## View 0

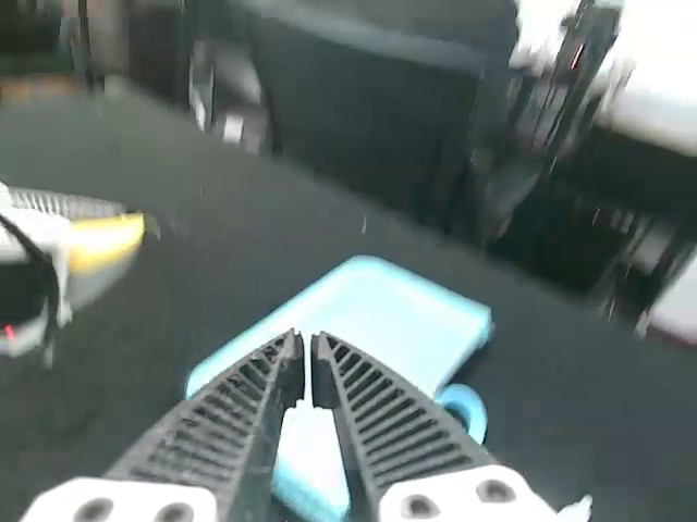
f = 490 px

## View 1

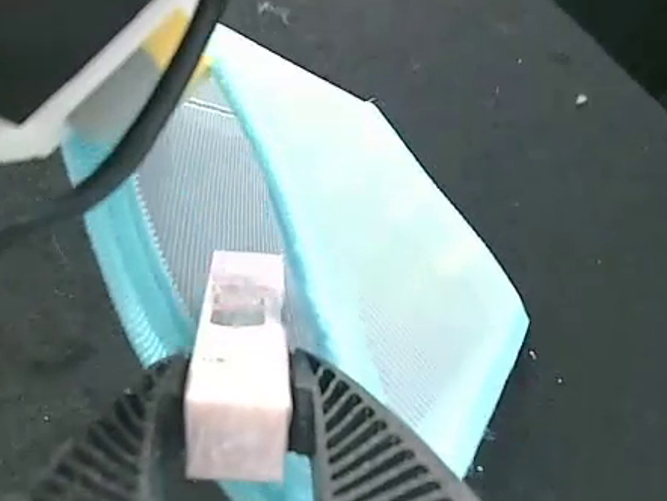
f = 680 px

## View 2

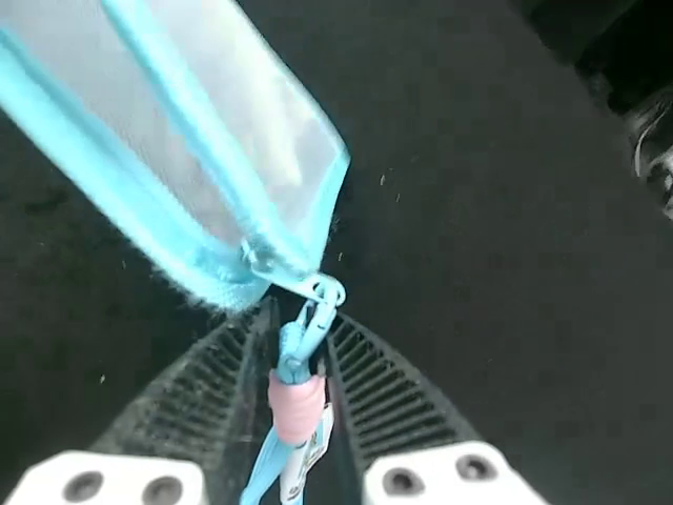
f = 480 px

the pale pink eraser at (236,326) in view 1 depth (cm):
14
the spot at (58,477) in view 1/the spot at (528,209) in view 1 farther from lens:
spot at (528,209) in view 1
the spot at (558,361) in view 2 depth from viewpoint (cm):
32
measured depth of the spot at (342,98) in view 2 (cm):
32
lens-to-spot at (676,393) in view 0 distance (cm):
37
